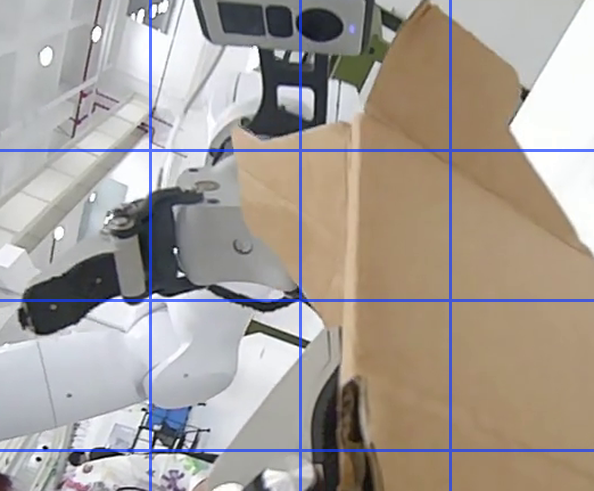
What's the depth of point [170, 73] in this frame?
6.68 meters
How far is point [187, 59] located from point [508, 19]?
5.73 meters
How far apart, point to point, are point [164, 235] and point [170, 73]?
6.88 meters
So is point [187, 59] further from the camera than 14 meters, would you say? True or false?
False
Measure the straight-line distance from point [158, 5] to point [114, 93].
1.15 meters
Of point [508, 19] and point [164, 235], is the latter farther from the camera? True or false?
False
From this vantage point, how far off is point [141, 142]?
6.74 meters
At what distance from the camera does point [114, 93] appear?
6.96 meters
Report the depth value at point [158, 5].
6.54 meters
